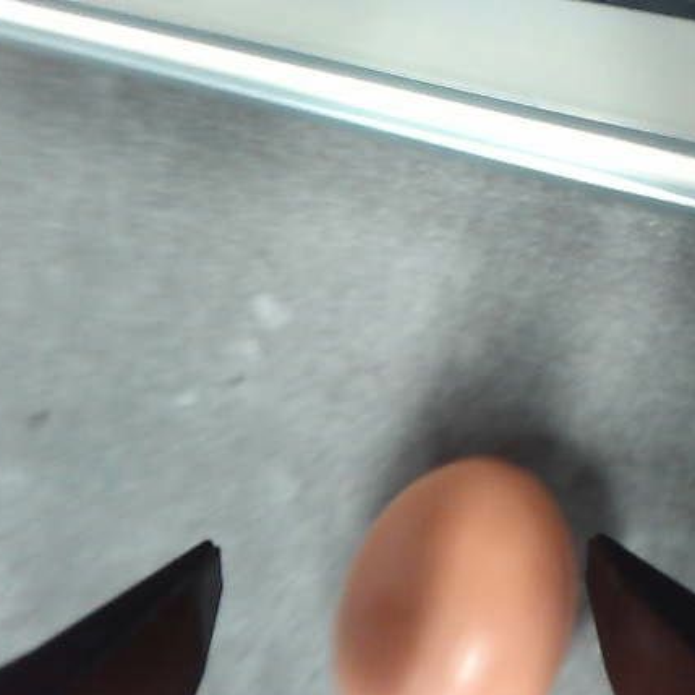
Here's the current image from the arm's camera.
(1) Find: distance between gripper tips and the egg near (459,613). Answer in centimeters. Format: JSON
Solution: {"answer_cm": 1.2}
